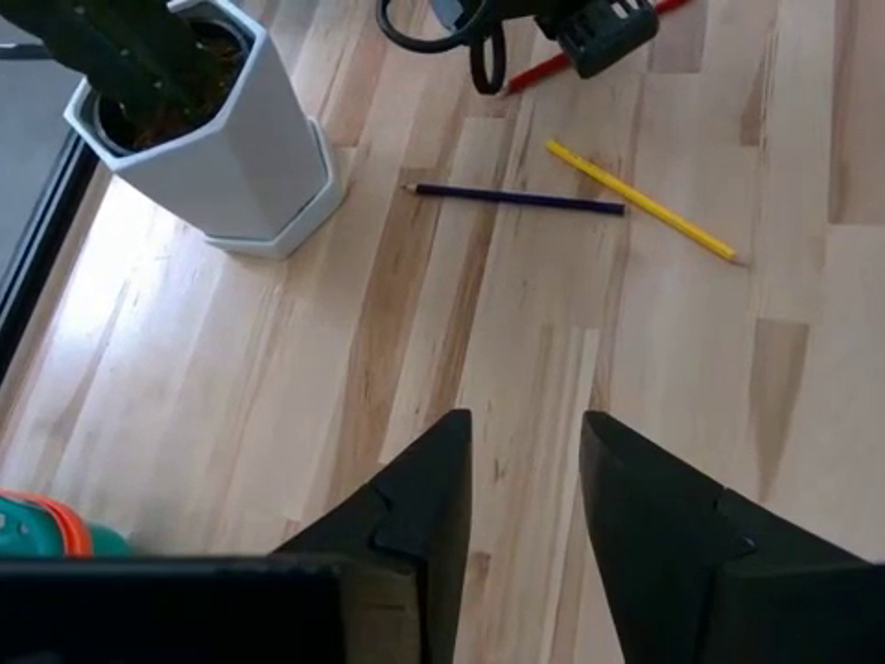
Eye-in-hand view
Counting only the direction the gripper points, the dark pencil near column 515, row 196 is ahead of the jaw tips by 35.9 cm.
